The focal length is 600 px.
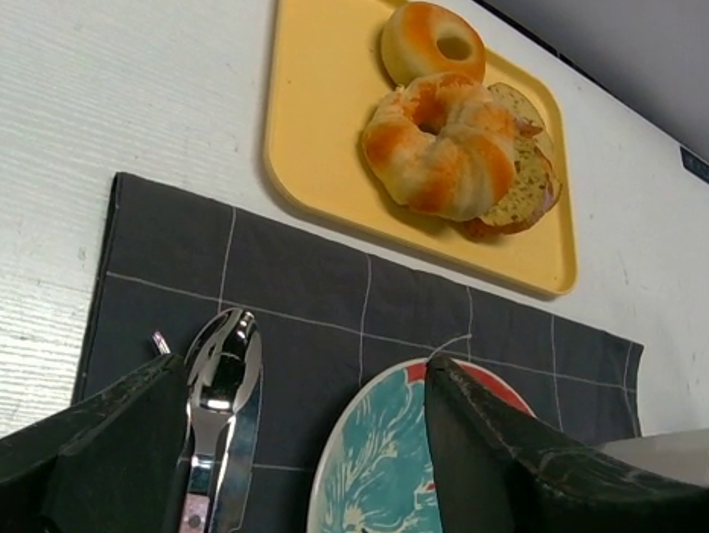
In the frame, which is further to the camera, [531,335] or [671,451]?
[531,335]

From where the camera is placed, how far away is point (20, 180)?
29.2cm

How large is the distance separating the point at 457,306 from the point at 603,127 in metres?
0.35

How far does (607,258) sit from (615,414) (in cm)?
15.8

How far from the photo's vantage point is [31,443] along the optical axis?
84mm

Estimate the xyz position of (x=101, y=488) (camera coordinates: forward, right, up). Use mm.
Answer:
(89, -40, -35)

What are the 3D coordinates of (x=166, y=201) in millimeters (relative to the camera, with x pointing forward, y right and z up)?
(331, -105, 36)

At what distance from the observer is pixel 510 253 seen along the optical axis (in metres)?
0.50

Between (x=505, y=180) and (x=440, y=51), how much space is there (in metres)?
0.14

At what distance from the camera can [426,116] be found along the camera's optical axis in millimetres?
446

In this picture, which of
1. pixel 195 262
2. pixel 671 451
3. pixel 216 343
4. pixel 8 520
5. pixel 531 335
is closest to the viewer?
pixel 8 520

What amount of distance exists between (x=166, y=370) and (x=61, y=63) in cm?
26.6

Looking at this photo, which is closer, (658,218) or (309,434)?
(309,434)

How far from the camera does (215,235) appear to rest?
13.53 inches

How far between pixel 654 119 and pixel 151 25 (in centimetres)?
63.2

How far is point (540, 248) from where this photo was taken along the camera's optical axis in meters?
0.53

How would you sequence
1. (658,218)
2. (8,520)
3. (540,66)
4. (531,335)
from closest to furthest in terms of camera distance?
(8,520)
(531,335)
(540,66)
(658,218)

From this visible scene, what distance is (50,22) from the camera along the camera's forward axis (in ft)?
1.08

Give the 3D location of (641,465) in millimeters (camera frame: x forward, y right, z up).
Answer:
(418, 201, -139)

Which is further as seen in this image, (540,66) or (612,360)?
(540,66)

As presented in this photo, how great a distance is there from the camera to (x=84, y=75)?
0.33 meters

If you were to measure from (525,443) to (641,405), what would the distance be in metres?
0.53

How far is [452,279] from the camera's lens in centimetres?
45.9
